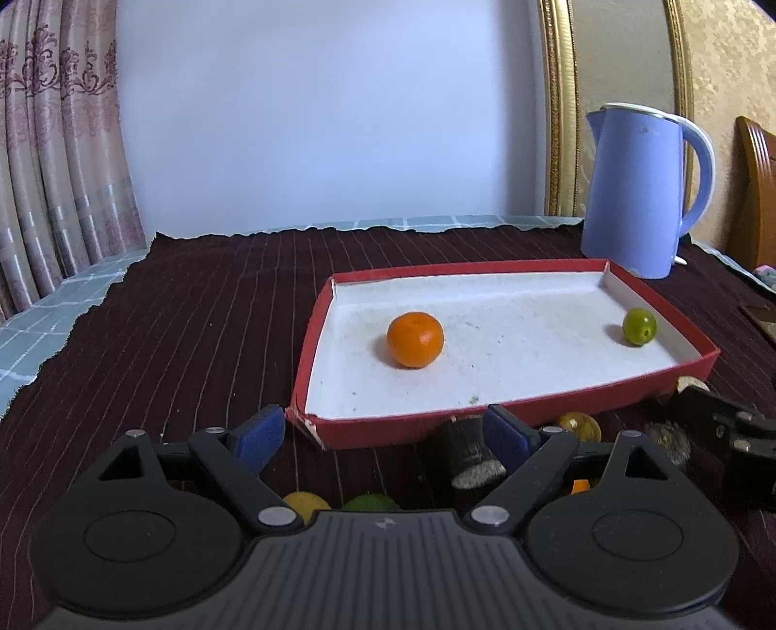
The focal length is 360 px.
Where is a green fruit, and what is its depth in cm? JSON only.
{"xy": [639, 324], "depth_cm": 25.5}
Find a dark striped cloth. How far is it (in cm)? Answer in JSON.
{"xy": [195, 342], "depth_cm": 32.0}
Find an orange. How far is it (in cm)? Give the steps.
Location: (416, 335)
Edges: (385, 340), (443, 340)
Span in pixels = 443 − 385 = 58 px
Physical span ≈ 4.2 cm
Depth = focal length × physical span / span in pixels = 360 × 4.2 / 58 = 26.1 cm
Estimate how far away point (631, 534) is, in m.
0.046
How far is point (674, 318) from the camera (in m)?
0.255
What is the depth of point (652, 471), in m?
0.068
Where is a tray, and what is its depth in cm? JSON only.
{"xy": [534, 342], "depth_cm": 28.7}
